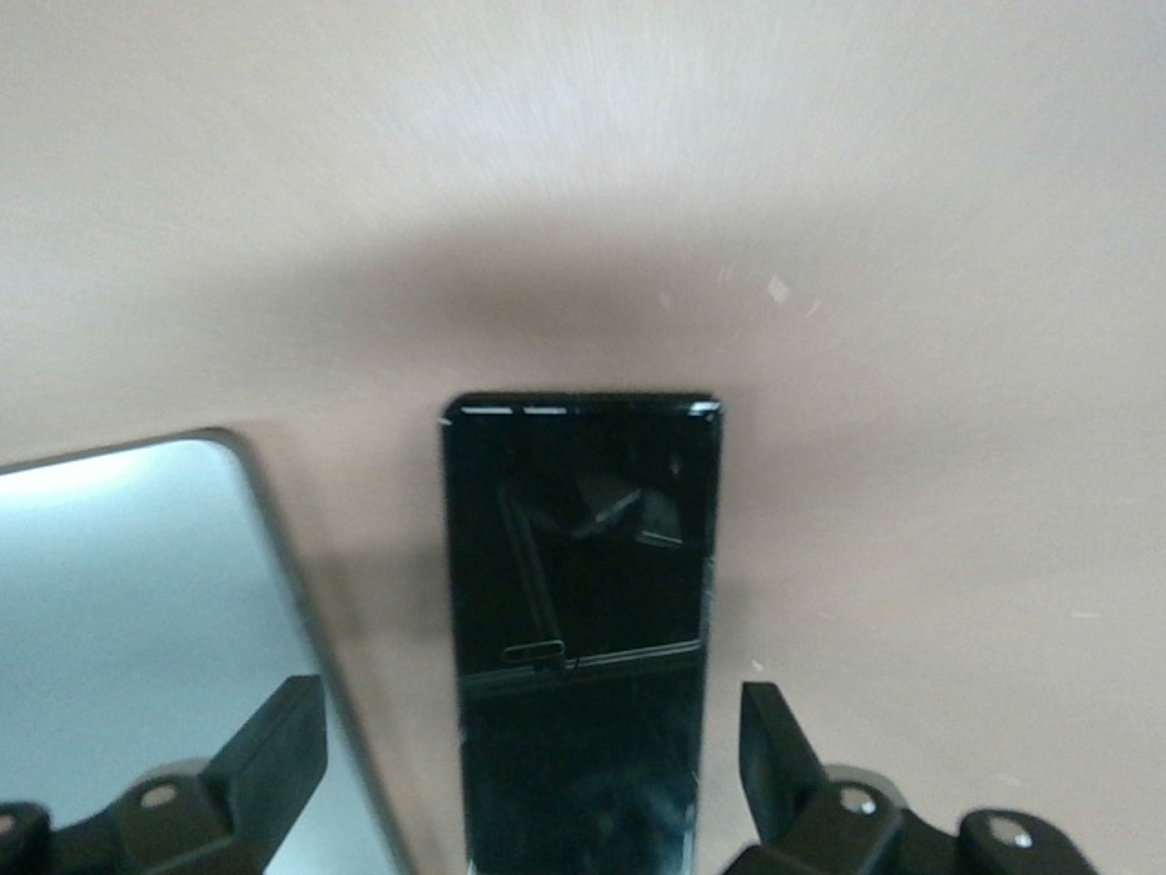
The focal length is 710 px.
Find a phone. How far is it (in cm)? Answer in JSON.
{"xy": [580, 496], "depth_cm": 18.1}
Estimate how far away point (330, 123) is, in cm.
16.1
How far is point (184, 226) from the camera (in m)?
0.168
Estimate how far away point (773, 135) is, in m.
0.163
